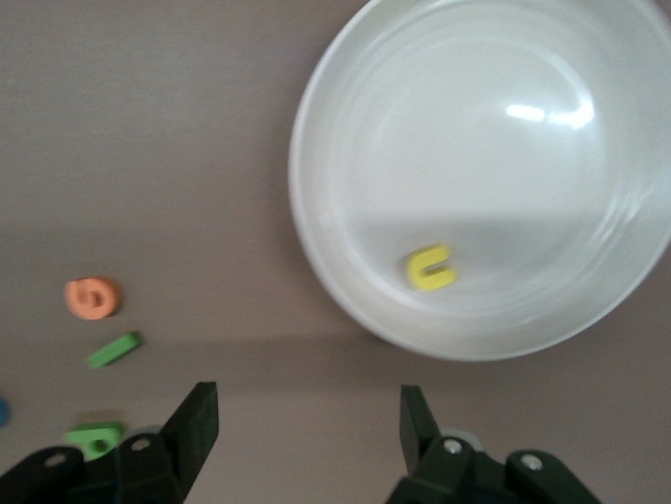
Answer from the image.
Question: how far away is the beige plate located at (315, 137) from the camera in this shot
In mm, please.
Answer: Depth: 202 millimeters.

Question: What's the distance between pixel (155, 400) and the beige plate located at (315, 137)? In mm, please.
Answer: Roughly 192 millimeters.

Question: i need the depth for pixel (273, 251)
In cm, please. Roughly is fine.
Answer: The depth is 23 centimeters.

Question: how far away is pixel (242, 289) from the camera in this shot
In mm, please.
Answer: Looks like 240 millimeters.

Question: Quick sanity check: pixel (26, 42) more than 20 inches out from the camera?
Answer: no

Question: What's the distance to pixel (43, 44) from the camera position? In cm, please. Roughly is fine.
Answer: The camera is 21 centimeters from pixel (43, 44).

